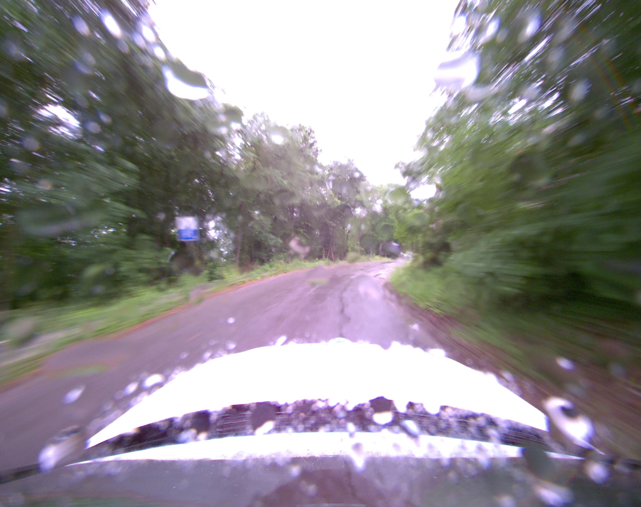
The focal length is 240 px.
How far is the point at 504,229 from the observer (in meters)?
3.65

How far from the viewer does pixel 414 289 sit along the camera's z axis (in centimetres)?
766

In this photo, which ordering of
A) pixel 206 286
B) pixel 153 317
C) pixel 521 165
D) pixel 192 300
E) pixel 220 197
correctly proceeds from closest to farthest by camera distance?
pixel 521 165 → pixel 153 317 → pixel 192 300 → pixel 206 286 → pixel 220 197

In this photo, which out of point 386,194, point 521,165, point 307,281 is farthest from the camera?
point 307,281

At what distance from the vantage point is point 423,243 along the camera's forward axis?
10.1 metres

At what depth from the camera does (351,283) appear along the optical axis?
38.8 feet

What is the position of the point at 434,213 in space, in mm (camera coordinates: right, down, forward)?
(4617, -1599, 10148)

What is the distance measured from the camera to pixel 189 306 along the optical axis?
7.02 meters

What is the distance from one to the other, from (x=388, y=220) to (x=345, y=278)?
49746 millimetres

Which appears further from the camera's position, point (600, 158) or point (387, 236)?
point (387, 236)

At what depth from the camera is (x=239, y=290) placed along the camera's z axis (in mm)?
9656

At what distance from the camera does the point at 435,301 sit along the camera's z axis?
6.17m

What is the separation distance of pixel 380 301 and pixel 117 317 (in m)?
6.62

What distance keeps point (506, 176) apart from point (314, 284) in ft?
29.2

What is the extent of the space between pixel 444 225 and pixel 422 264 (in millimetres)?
2511

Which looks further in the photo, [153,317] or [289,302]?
[289,302]

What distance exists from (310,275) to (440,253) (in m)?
8.65

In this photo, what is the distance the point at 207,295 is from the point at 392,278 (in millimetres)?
8123

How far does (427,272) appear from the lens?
9518mm

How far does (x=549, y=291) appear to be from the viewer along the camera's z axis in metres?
4.20

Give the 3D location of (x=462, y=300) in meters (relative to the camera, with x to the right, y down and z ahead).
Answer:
(3.20, 1.11, 5.58)

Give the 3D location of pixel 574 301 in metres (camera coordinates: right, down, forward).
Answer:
(3.70, 0.73, 3.56)

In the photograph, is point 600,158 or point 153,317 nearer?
point 600,158
